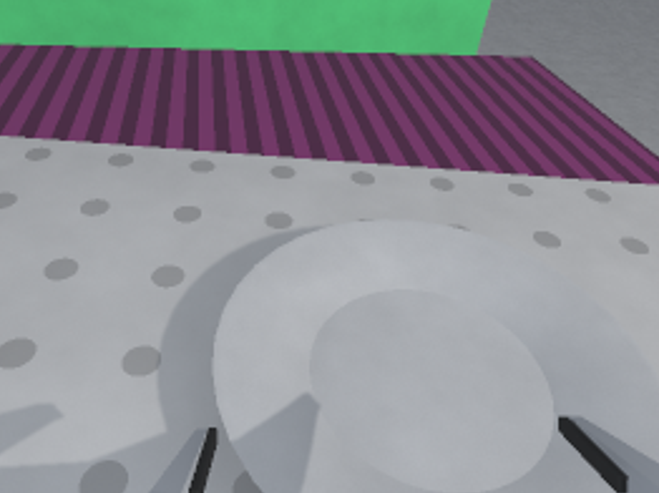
- the plate at (438, 411) z distance from camera: 20.5 centimeters
- extra camera distance the point at (456, 96) compared to the point at (31, 330): 23.4 centimeters
- the point at (94, 18) behind the point at (235, 210) (depth): 27.5 centimeters
